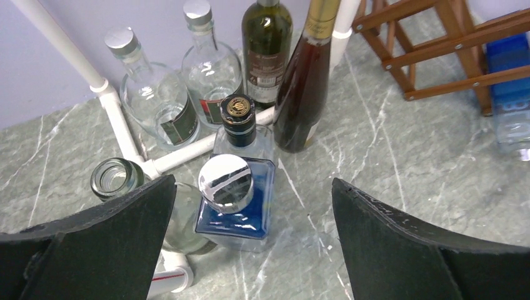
**Question:** If depth is the z coordinate along the optical axis, pointing away from the lens, is the depth of the bottle @ [302, 94] lower than that of the shiny silver screw cap @ [225, 174]?
A. yes
B. no
**Answer:** B

**Question:** If the rule is 'grab the bottle @ [302, 94] unless it is farther from the camera than the shiny silver screw cap @ [225, 174]', should the bottle @ [302, 94] be grabbed?
A. no
B. yes
**Answer:** A

**Question:** If you pan a magnifier upward starting at the photo's bottom edge, which of the shiny silver screw cap @ [225, 174] or the bottle @ [302, 94] does it pass over first?
A. the shiny silver screw cap
B. the bottle
**Answer:** A

